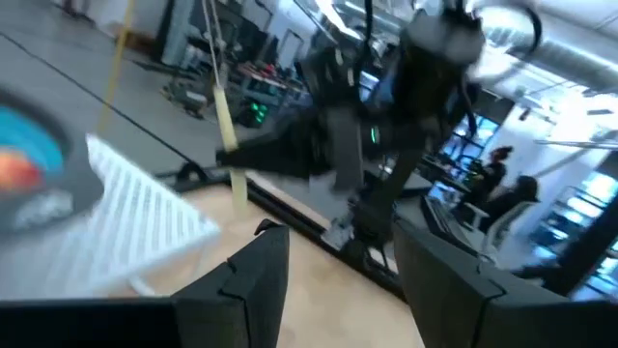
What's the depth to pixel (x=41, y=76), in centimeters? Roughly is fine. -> 311
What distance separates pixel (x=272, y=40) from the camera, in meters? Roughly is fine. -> 5.44
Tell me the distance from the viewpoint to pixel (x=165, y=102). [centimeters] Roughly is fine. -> 433
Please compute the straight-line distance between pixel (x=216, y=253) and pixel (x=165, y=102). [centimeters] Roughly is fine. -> 439
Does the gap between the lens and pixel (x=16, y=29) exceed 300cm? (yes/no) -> yes
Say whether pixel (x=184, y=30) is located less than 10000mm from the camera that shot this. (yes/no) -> yes
